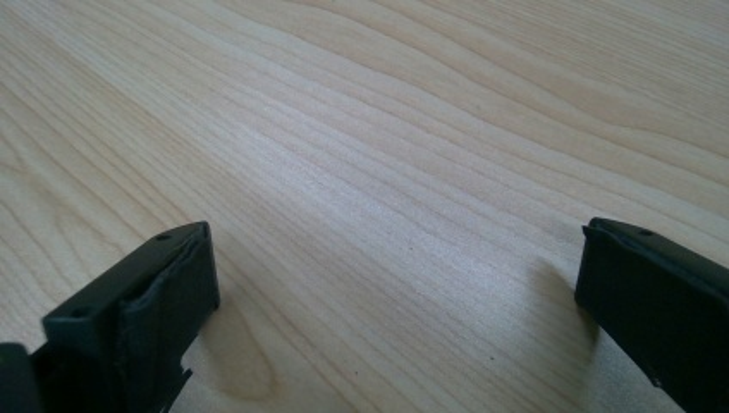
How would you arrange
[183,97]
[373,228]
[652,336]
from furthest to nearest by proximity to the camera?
[183,97]
[373,228]
[652,336]

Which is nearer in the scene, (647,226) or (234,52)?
(647,226)

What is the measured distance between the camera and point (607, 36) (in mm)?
140

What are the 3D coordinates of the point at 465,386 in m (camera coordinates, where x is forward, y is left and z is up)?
(0.089, -0.024, -0.043)

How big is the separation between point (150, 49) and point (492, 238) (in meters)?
0.137

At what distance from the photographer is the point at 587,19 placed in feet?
0.472

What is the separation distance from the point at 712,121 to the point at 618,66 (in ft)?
0.112

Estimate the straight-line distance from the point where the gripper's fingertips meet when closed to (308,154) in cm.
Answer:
3.5

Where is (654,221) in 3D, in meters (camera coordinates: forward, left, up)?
(0.108, -0.084, -0.004)

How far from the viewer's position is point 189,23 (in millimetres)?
143

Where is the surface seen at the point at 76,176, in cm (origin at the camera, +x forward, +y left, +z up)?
(11.3, 8.7, 0.9)

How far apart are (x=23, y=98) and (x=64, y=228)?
0.185 ft

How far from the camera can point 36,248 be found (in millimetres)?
103

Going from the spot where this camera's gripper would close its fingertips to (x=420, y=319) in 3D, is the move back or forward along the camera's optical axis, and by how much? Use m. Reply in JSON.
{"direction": "back", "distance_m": 0.017}

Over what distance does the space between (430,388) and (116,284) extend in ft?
0.229

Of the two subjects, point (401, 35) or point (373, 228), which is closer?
point (373, 228)

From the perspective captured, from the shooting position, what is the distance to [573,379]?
0.089m

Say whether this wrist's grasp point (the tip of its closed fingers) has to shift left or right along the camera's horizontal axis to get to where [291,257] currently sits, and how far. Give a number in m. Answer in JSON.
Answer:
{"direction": "left", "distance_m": 0.029}

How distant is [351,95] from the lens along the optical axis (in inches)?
5.00

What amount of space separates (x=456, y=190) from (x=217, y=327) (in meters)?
0.076

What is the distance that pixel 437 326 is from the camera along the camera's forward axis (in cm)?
9.5

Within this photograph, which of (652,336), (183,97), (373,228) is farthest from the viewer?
(183,97)

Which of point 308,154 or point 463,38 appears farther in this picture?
point 463,38

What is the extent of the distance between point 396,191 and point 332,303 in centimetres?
3.7

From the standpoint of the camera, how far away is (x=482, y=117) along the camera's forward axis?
0.123 m

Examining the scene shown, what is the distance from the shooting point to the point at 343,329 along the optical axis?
9.4 cm

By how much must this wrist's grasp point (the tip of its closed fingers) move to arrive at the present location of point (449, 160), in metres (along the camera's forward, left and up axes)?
(0.003, -0.018, 0.021)
